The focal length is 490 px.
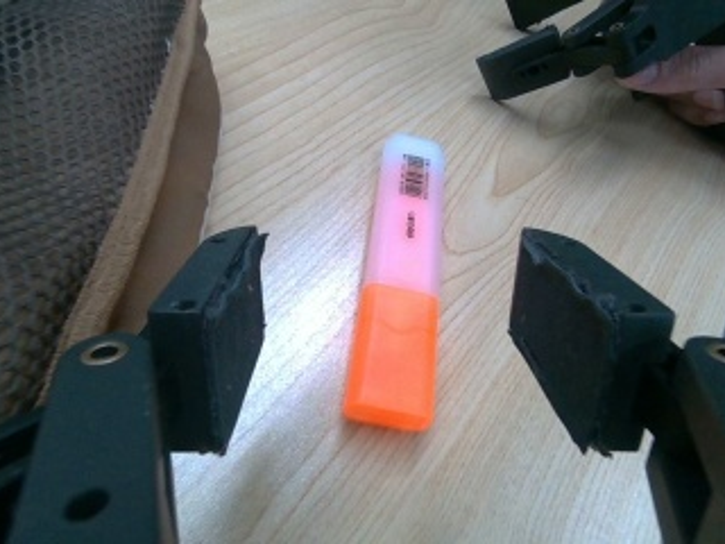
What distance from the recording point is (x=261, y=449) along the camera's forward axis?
133 mm

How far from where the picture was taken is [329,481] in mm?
131

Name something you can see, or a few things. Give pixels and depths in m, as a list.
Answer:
- brown case (14, 171): 0.114 m
- orange highlighter (402, 284): 0.155 m

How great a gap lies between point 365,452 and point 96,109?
0.12 m

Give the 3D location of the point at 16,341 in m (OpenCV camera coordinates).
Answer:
(-0.067, 0.013, 0.094)

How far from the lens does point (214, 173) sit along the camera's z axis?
189mm

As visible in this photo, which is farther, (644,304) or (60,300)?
(60,300)

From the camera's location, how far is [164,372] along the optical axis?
0.254ft

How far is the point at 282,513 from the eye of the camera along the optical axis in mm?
125

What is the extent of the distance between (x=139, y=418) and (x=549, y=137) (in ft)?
0.78

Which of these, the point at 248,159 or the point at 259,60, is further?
the point at 259,60

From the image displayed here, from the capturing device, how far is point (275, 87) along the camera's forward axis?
0.751ft

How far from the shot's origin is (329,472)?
0.13m

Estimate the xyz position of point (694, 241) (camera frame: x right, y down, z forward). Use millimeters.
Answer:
(148, -14, 219)

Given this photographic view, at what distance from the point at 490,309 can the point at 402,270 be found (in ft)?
0.13

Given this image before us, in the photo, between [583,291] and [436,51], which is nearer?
[583,291]

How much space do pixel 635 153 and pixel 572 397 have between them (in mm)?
210

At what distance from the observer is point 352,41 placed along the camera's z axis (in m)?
0.27
